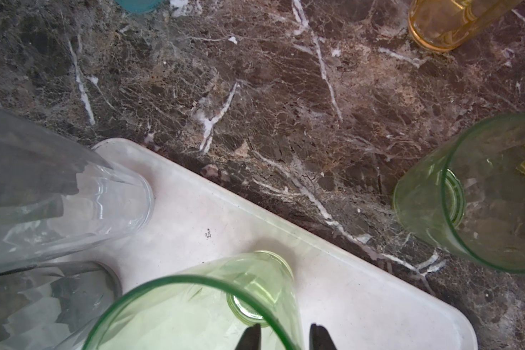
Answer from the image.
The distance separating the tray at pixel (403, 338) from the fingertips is 6.8 in.
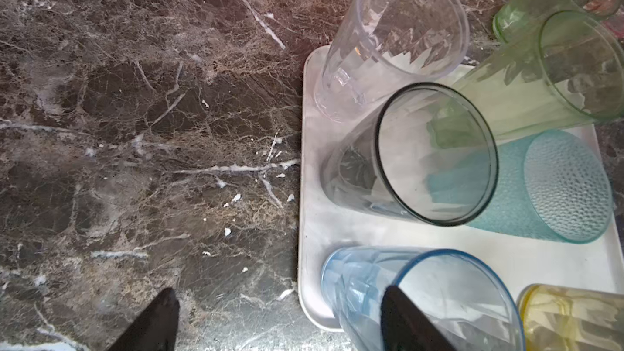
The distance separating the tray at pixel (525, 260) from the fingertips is 14.6 in.
